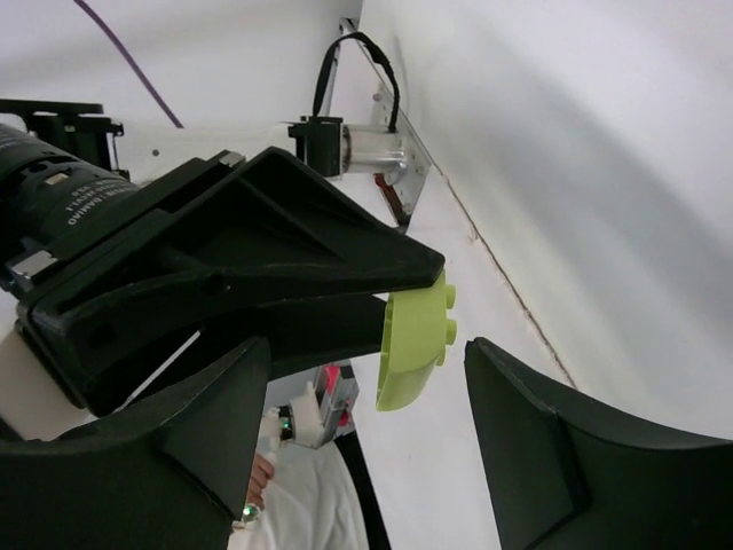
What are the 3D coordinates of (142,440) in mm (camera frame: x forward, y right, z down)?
(68, -36, 24)

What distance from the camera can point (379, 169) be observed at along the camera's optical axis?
24.24 inches

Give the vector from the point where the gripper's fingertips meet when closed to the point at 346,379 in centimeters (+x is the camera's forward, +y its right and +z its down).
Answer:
(77.3, -5.5, 18.1)

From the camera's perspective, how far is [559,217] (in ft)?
1.22

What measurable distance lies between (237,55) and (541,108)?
25.33 inches

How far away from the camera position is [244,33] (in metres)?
0.79

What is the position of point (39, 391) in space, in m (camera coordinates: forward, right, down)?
(0.137, -0.103, 0.034)

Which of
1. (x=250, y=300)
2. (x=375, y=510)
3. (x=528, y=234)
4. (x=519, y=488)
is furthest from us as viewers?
(x=375, y=510)

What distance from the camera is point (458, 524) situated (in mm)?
564

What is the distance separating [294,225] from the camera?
0.16 metres

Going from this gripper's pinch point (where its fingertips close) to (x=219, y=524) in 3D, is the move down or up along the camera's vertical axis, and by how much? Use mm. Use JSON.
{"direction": "down", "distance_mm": 32}

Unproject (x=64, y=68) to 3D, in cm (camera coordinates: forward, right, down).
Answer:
(76.1, -53.0, -36.3)

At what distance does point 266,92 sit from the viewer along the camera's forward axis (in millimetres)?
884

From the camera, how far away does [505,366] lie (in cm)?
11.2

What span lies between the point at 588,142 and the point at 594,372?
0.18 meters

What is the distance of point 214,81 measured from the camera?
839 mm

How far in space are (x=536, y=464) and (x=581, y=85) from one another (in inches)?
13.24

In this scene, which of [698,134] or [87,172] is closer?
[87,172]

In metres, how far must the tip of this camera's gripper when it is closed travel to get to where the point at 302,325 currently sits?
0.04

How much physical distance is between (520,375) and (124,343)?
105 millimetres

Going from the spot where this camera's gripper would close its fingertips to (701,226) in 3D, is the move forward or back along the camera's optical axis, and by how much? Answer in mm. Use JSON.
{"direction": "forward", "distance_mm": 118}

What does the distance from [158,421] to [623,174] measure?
330 mm

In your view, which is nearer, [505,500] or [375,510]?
[505,500]

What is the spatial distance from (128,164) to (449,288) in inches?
16.34

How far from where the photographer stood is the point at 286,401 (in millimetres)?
1197

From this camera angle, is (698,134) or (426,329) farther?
(698,134)

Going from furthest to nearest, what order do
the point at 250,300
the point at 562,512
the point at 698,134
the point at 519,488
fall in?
1. the point at 698,134
2. the point at 250,300
3. the point at 519,488
4. the point at 562,512
